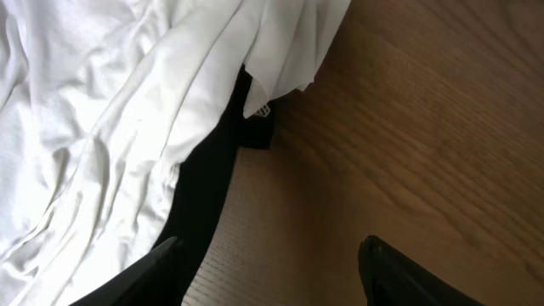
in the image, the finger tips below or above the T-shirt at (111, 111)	below
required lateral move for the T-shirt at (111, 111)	left
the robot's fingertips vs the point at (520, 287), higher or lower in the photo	higher
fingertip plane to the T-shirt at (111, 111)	4.8in
